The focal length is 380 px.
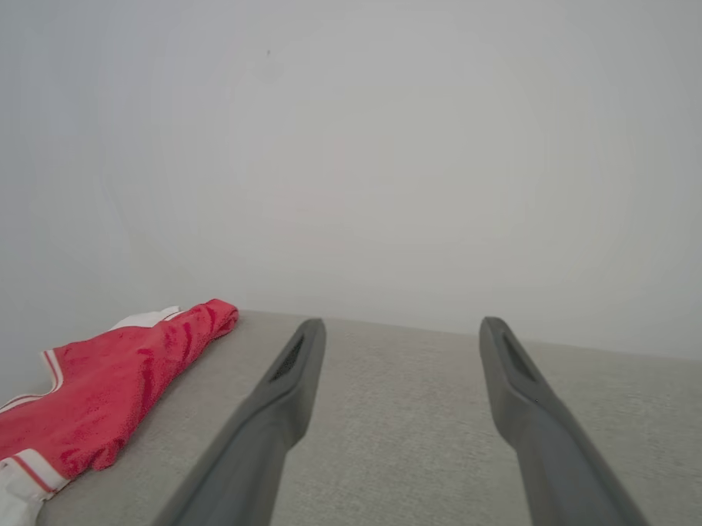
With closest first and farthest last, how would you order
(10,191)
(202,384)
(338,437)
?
(338,437), (202,384), (10,191)

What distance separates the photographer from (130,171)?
673 mm

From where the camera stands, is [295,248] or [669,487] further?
[295,248]

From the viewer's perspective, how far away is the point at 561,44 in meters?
0.348

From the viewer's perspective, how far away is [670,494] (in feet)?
0.641

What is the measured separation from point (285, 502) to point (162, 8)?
600mm

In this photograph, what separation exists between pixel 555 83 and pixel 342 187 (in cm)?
27.8

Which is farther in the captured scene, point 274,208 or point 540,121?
point 274,208

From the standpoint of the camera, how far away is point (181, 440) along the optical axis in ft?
1.111

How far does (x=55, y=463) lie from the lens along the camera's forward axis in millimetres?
312

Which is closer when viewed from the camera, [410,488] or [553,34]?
[410,488]

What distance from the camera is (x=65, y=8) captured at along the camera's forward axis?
58.4cm

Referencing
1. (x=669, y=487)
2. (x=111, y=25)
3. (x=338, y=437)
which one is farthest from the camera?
(x=111, y=25)

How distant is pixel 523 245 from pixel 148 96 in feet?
1.886

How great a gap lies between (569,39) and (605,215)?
18.3cm

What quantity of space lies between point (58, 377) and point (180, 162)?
0.336m

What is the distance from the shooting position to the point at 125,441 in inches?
13.21

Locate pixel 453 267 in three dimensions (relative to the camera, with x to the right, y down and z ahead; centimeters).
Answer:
(13.5, 0.6, 48.8)

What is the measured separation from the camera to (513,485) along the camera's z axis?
22.7 cm

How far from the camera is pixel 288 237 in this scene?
59.1 centimetres

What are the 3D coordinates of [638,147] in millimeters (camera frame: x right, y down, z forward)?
(287, -117, 348)

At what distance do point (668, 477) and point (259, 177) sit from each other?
549 millimetres

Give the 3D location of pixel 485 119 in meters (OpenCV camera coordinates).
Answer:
(0.148, -0.159, 0.404)
